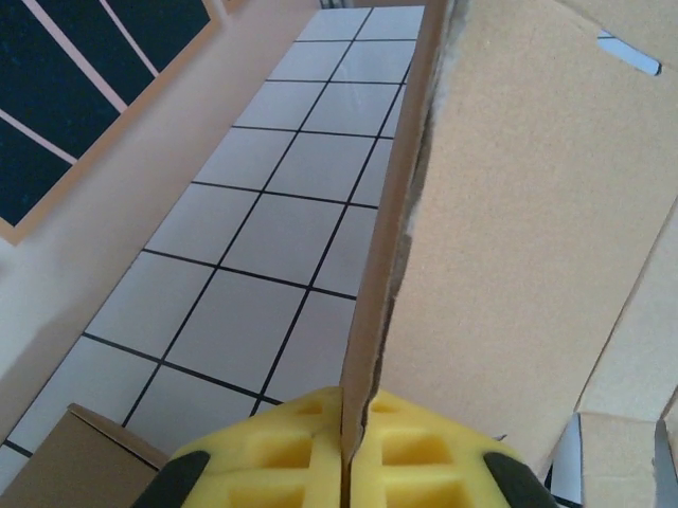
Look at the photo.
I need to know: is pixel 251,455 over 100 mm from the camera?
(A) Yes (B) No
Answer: (B)
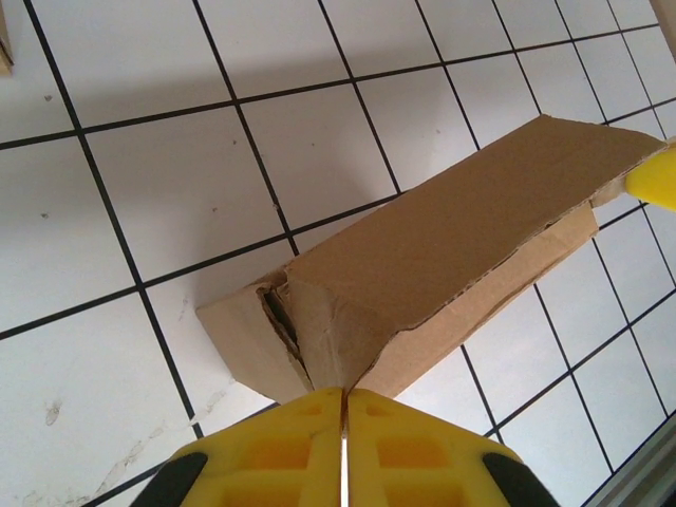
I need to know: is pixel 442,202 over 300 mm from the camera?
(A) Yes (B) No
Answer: (B)
